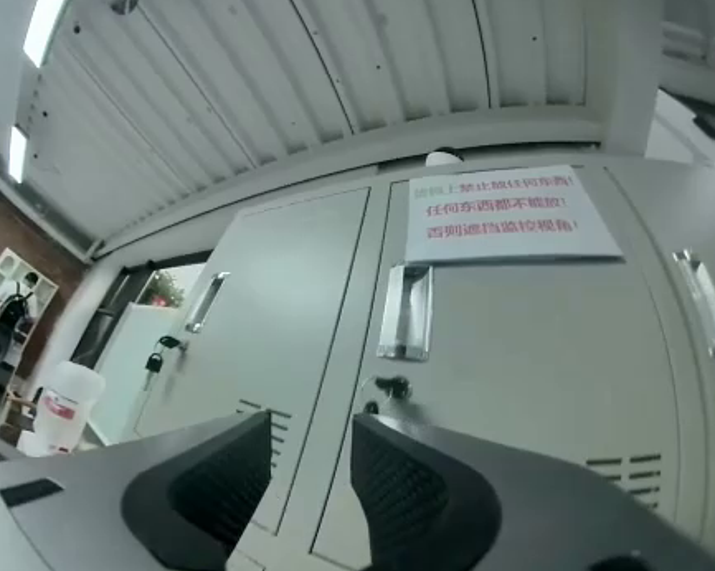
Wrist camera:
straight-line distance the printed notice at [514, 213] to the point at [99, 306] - 162 inches.
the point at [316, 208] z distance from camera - 15 inches.
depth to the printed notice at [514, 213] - 10 inches.
